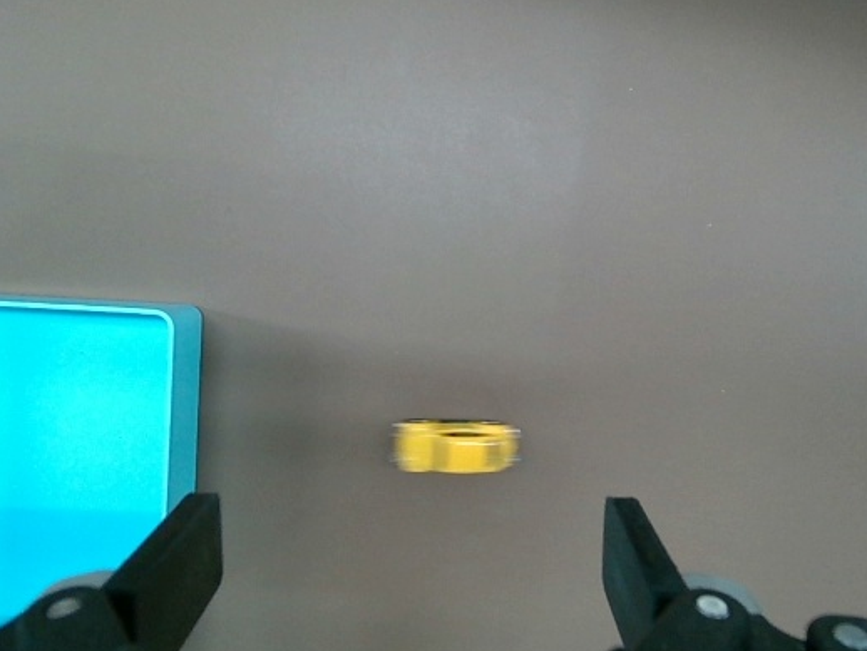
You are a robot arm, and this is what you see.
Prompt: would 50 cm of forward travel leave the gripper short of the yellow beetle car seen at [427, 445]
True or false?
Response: False.

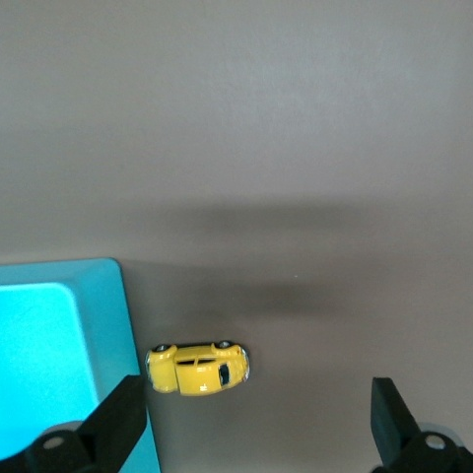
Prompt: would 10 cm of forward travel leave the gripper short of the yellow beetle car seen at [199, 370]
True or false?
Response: True.

